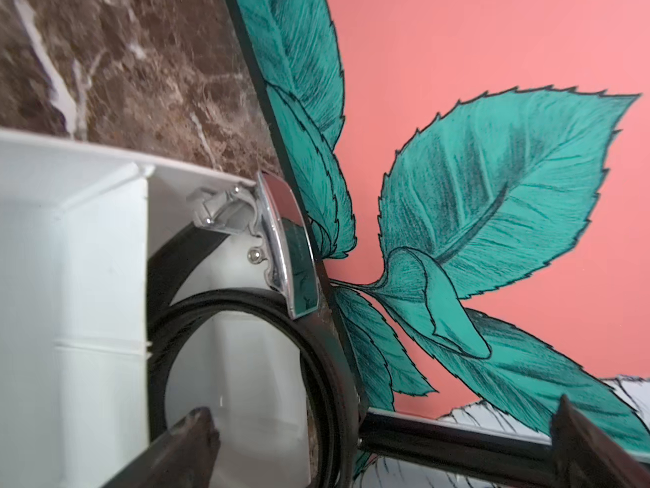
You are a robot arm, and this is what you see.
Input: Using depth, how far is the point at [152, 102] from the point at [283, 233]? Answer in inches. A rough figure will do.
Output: Somewhere around 5 in.
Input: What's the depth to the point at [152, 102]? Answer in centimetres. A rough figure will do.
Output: I'd estimate 23 cm.
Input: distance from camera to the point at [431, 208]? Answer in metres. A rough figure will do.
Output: The point at [431, 208] sits about 0.28 m away.
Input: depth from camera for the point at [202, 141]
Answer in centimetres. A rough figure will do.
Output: Roughly 25 cm from the viewpoint.
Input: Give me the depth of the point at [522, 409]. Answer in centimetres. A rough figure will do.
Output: Looks like 31 cm.
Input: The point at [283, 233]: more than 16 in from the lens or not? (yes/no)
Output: no
